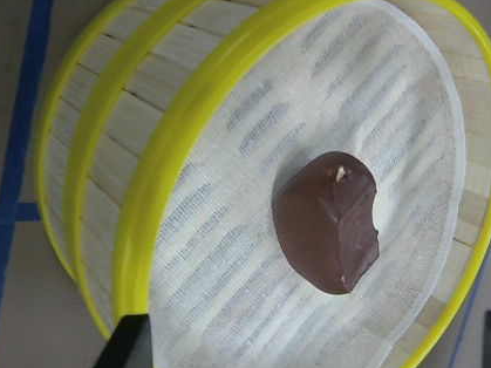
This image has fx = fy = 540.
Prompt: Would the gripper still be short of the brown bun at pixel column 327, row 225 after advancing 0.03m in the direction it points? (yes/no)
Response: yes

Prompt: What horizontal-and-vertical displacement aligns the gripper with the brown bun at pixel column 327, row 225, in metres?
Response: 0.012 to the right and 0.007 up

